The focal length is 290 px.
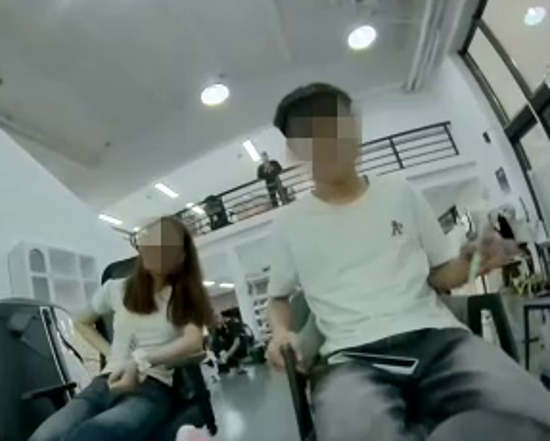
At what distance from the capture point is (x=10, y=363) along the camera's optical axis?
74.5 cm

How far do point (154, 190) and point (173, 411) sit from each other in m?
7.355

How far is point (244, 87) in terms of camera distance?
6.577m

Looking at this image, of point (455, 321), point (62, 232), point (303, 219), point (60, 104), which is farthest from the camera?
point (60, 104)

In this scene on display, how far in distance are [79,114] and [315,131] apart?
21.075 ft

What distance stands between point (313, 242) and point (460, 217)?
21.545 feet

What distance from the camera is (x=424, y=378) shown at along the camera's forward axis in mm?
439

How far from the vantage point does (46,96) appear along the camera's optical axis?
4.496 metres

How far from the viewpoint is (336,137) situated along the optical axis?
0.697 metres

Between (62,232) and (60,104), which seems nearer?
(62,232)

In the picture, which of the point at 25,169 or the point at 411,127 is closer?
the point at 25,169

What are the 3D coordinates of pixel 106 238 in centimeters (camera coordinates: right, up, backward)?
(-230.3, -14.5, -361.2)

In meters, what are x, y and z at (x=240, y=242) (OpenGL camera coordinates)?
(-0.720, -0.452, -6.187)

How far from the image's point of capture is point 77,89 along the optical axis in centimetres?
474.5

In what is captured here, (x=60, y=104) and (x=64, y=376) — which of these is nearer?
(x=64, y=376)

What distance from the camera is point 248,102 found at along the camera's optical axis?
266.21 inches

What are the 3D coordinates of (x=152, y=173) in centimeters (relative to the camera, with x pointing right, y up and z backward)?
(-296.6, 128.4, -698.5)

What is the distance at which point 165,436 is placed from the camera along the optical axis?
573mm

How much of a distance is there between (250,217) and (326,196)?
5.632 m

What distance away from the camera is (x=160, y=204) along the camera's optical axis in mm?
7504

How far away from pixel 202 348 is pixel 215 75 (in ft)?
20.580

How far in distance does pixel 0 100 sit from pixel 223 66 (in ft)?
13.851

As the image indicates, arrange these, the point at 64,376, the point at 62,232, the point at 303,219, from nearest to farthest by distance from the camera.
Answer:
the point at 303,219 < the point at 64,376 < the point at 62,232
